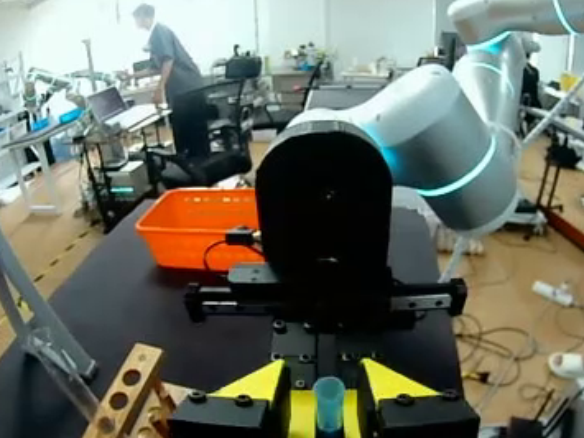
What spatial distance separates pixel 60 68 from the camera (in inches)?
166.74

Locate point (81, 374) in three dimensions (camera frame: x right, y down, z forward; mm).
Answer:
(-296, 208, 385)

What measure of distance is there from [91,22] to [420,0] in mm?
5395

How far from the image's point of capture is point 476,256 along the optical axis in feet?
5.85

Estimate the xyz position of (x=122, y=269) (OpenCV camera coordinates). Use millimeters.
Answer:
(-324, 92, 606)

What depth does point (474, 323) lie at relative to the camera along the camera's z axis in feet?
4.50

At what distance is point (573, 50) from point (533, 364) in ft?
17.98

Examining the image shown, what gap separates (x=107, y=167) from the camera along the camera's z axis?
8.386 feet

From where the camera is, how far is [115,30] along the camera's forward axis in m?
4.94

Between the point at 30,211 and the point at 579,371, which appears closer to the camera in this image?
the point at 579,371

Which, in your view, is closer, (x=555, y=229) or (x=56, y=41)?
(x=555, y=229)

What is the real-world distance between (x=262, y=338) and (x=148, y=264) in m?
0.29

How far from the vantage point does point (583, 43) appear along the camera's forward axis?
3.61 metres

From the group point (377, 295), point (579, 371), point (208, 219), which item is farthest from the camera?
point (579, 371)

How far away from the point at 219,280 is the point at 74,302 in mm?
277

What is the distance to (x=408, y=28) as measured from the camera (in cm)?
436.2

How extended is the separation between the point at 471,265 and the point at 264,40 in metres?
4.47

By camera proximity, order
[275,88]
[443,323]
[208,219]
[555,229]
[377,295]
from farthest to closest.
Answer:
[275,88], [555,229], [208,219], [443,323], [377,295]

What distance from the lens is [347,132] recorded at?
0.511 ft

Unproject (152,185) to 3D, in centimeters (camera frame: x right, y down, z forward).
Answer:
(-115.8, -28.3, 272.5)

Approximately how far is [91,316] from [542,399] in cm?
145.5

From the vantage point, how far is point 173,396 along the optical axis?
14.03 inches

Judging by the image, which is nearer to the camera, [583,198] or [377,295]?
[377,295]
